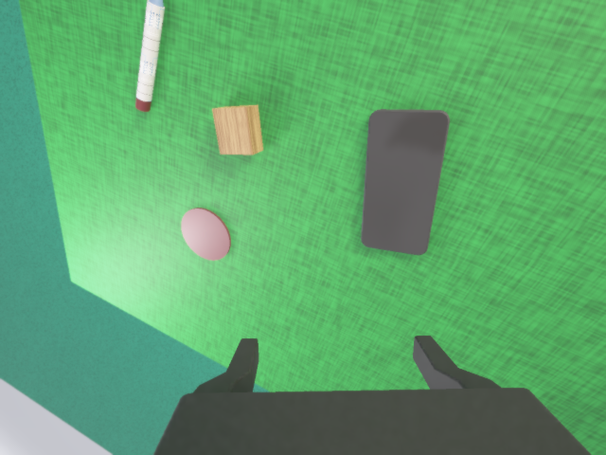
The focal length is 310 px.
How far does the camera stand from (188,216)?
1.536 ft

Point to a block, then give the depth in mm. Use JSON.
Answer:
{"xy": [238, 130], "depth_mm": 351}

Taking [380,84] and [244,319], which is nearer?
[380,84]

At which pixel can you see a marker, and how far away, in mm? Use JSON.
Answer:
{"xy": [150, 54], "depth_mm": 366}

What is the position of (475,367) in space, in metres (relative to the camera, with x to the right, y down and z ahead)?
(0.222, 0.179, 0.401)

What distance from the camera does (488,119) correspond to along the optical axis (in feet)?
0.938

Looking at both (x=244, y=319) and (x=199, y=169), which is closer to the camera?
(x=199, y=169)

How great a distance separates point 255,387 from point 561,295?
205.1 cm

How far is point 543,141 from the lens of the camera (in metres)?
0.278

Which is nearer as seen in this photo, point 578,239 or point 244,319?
point 578,239

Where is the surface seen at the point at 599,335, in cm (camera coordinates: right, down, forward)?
(31.2, 11.3, 32.9)

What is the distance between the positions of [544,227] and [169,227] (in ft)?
1.612

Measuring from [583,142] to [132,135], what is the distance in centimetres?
52.1

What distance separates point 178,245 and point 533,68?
0.493 metres

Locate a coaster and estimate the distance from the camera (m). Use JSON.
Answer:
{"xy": [205, 233], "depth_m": 0.470}

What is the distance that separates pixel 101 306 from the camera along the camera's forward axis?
232.3 cm

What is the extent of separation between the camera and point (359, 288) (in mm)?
416

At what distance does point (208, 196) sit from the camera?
444mm

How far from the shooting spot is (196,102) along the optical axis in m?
0.388

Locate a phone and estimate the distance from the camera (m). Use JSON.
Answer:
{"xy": [402, 178], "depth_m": 0.327}

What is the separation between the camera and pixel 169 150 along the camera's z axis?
1.424ft
